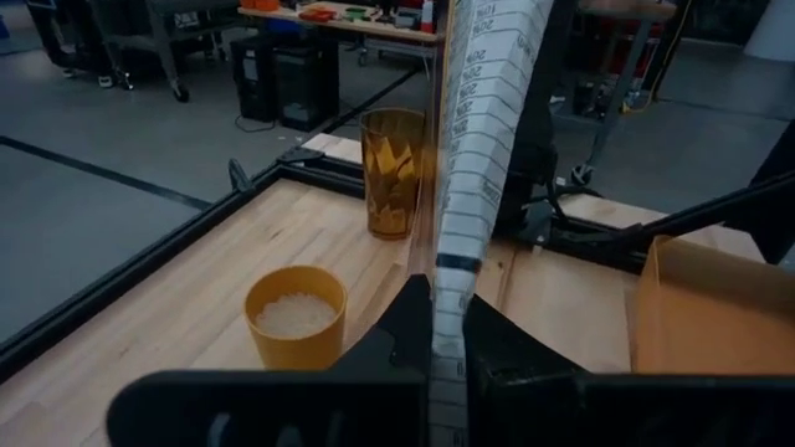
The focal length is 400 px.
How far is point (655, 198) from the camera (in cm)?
236.3
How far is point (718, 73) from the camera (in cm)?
456.1
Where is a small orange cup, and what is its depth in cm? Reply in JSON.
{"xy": [311, 353], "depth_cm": 30.0}
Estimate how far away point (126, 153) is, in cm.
232.8
